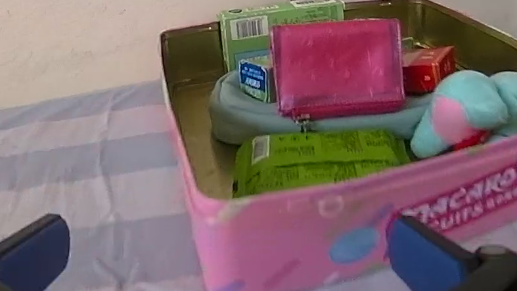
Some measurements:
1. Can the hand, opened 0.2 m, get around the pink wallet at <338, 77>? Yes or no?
Yes
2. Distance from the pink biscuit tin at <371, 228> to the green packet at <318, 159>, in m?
My estimate is 0.078 m.
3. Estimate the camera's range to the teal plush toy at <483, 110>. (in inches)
Maybe 10.9 in.
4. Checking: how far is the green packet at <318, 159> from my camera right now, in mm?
308 mm.
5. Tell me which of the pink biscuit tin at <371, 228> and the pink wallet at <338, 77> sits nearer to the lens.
The pink biscuit tin is closest.
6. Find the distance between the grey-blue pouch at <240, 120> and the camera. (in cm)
That's 36.2 cm.
